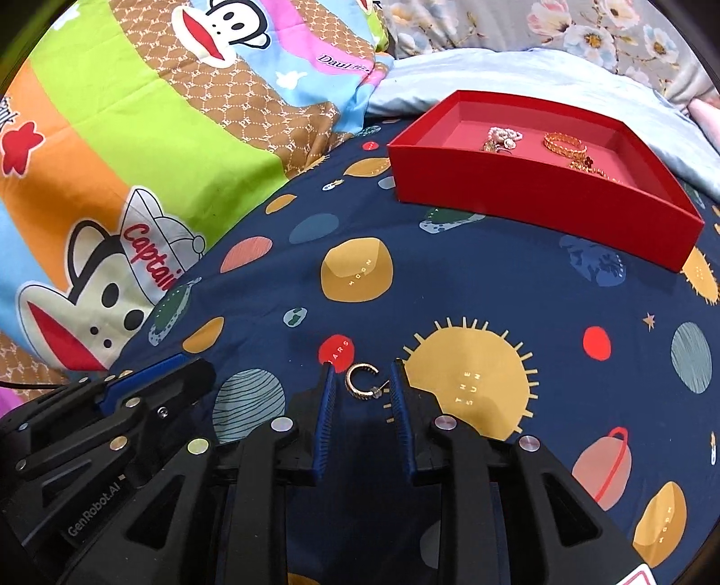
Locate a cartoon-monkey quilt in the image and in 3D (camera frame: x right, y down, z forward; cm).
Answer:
(148, 148), at (-21.4, -15.6, 18.6)

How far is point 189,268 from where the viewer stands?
0.24 meters

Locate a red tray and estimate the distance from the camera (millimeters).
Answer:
(531, 202), 147 millimeters

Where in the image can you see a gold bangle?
(565,144)

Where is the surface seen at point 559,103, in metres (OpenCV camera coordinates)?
(0.247, -0.250, 0.212)

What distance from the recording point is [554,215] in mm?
143

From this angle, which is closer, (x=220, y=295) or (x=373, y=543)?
(x=373, y=543)

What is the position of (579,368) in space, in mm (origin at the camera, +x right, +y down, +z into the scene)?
(104, 31, 100)

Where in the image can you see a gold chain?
(589, 169)

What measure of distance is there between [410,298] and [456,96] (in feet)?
1.01

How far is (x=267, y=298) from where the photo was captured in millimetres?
175

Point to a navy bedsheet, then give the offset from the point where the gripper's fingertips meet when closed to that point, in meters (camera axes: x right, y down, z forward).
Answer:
[473, 278], offset (0.061, -0.050, 0.017)

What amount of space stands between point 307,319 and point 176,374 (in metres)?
0.08

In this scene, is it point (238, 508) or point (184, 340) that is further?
point (184, 340)

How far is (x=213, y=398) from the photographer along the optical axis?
0.451ft

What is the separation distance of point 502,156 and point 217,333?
211 millimetres

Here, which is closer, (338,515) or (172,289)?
(338,515)

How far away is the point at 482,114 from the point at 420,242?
0.27 meters

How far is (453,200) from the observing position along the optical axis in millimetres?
180

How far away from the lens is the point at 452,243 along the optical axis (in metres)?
0.17

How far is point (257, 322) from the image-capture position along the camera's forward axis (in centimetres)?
16.4

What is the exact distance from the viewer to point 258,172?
0.883ft
